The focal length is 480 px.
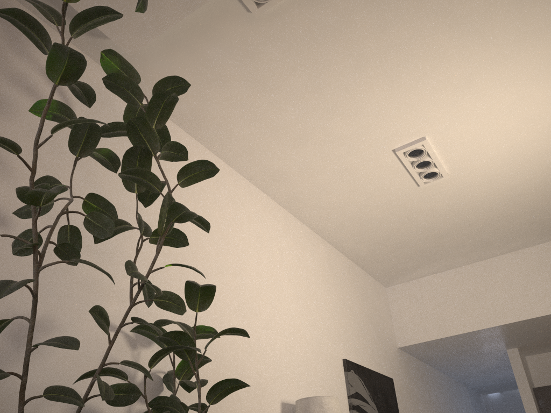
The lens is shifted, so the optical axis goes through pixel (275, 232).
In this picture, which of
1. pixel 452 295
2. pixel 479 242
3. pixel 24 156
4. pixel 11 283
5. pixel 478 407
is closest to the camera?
pixel 11 283

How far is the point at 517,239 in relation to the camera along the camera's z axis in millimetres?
5406

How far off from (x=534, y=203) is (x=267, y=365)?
319cm

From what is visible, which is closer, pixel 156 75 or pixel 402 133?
pixel 156 75

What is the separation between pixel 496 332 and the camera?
18.7 ft

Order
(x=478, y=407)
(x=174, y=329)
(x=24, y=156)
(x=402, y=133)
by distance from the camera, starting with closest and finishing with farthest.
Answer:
(x=24, y=156)
(x=174, y=329)
(x=402, y=133)
(x=478, y=407)

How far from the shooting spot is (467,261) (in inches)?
230

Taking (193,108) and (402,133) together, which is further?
(402,133)

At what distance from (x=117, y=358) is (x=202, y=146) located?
72.9 inches

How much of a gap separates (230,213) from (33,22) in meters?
2.32

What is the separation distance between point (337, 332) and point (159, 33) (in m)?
3.14

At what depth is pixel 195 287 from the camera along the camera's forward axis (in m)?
2.01

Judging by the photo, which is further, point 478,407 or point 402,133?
point 478,407

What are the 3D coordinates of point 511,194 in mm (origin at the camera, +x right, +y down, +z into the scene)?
(2273, -363, 4579)

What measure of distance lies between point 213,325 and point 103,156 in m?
1.36

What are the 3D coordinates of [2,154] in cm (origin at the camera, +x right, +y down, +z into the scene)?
(-125, -36, 219)

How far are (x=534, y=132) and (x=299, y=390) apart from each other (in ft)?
9.06

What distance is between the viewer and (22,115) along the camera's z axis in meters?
2.36

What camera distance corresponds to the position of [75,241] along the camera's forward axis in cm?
179

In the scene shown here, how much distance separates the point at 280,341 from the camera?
3.70 metres

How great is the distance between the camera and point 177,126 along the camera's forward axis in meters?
3.47

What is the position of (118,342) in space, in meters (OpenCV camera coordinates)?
(-0.79, 0.55, 2.40)

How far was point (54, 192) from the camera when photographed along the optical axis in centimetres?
128
